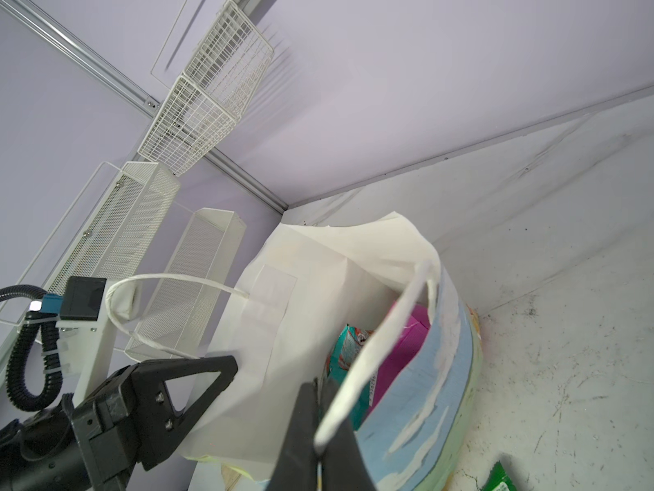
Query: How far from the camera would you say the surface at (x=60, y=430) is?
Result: 19.2 cm
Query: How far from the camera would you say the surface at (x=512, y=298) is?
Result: 35.2 cm
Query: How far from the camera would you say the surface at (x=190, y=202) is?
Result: 69.7 cm
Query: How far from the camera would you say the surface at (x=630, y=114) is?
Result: 35.5 cm
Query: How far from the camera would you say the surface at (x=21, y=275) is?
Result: 47.1 cm
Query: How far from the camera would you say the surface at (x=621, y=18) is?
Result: 32.0 cm
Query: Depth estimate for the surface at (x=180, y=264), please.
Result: 63.5 cm
